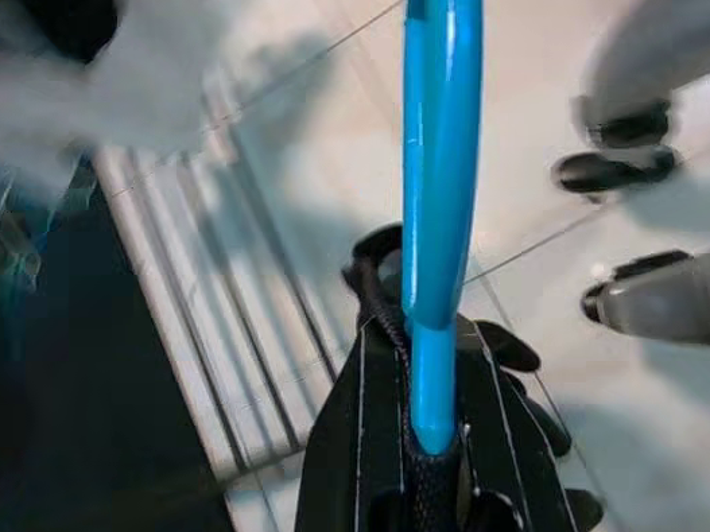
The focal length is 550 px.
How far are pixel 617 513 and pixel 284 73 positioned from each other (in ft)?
3.228

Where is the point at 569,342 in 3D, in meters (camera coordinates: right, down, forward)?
(0.332, 0.119, 0.839)

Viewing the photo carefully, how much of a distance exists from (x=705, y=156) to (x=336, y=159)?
2.017ft

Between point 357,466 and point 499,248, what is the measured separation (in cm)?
86.4

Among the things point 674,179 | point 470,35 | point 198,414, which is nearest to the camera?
point 470,35

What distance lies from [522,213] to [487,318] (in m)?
0.182

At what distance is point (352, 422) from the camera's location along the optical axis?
74 mm

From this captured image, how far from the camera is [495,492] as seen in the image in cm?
6.6

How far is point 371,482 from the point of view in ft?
0.227

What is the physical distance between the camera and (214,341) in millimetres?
1099

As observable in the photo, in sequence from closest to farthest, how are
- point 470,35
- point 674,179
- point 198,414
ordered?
point 470,35
point 674,179
point 198,414

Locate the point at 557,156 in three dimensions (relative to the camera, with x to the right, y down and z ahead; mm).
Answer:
(333, -179, 883)

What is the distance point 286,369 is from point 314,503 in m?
0.979

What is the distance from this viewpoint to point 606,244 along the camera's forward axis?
0.838 m

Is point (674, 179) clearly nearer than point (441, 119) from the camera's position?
No

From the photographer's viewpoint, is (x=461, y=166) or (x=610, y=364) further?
(x=610, y=364)

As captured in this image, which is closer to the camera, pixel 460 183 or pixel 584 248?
pixel 460 183

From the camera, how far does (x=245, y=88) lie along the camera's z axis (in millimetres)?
1152

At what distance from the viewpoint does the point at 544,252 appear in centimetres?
87.0

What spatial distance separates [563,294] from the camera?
849mm

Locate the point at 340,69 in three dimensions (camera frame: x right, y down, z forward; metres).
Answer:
(-0.028, -0.386, 1.068)

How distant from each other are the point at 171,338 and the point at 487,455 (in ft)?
3.757

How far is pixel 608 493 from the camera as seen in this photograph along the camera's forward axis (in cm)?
81.6
